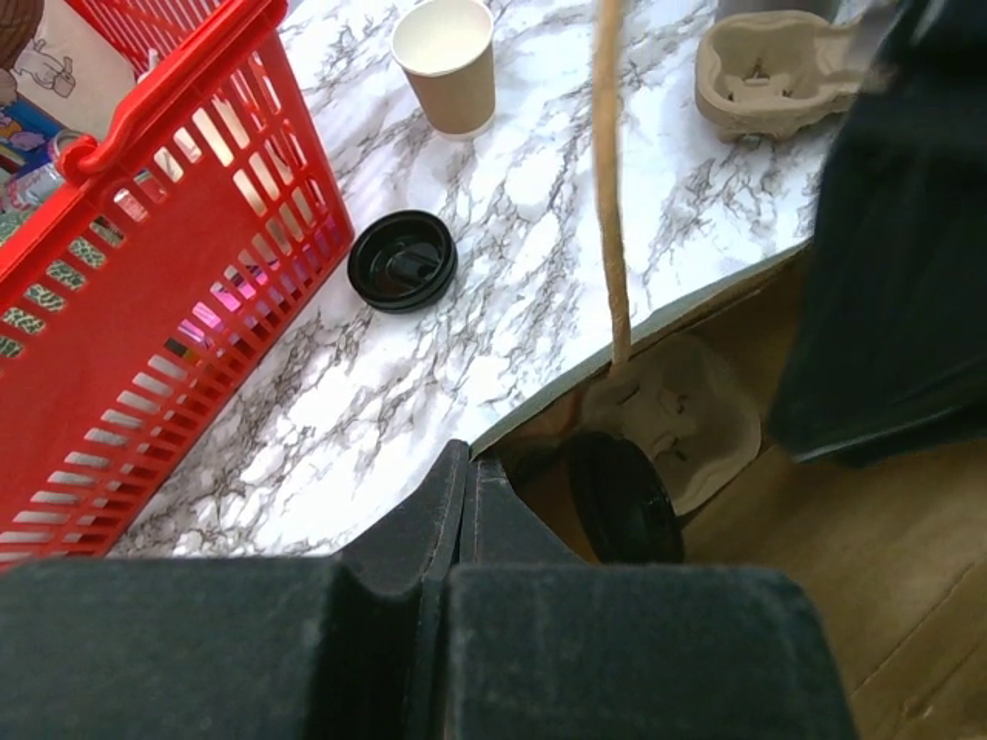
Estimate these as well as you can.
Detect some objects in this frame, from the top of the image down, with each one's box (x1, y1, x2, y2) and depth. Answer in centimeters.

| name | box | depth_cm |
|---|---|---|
| red plastic basket | [0, 0, 353, 567] | 36.6 |
| paper cup | [392, 0, 495, 139] | 50.1 |
| black plastic lid | [347, 211, 458, 313] | 50.5 |

